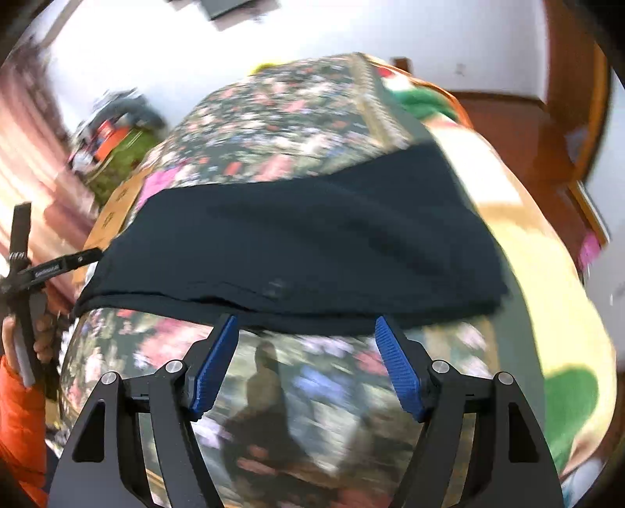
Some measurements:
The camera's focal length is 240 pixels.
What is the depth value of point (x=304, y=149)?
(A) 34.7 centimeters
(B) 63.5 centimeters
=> A
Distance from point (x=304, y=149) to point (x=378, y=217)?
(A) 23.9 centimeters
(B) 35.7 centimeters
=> A
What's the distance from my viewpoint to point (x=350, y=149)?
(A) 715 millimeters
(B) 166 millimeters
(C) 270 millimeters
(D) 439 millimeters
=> C
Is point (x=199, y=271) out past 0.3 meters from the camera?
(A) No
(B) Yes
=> A
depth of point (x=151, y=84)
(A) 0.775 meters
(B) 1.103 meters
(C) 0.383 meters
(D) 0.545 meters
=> B
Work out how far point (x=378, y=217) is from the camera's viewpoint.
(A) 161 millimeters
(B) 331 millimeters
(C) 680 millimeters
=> A
